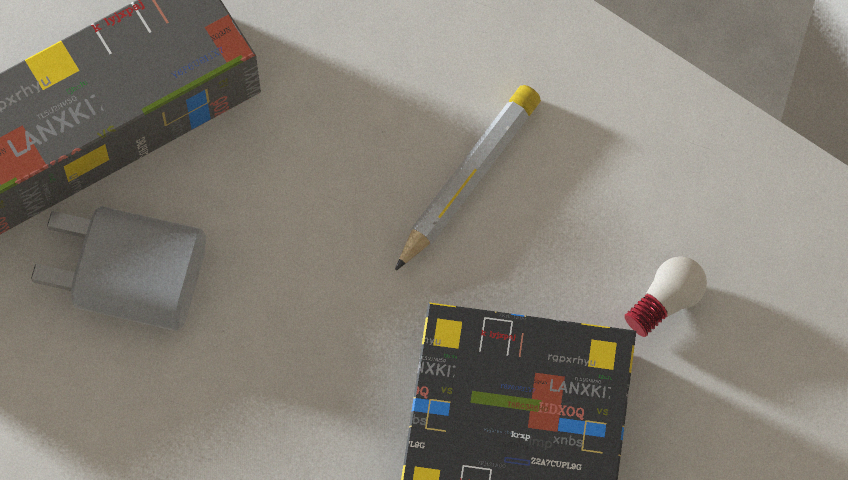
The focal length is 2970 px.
The camera sees the bulb at (668, 294) at a depth of 44 inches.
From where the picture was taken, the pencil at (470, 172) is about 45 inches away.
The point at (357, 16) and the pencil at (470, 172) sit about 3 inches from each other.
The real-world distance between the bulb at (668, 294) and the point at (689, 206) is approximately 2 inches.
From the lens, the point at (742, 425) is about 44 inches away.
The point at (172, 414) is at a depth of 44 inches.
The point at (742, 425) and the point at (413, 117) are 7 inches apart.
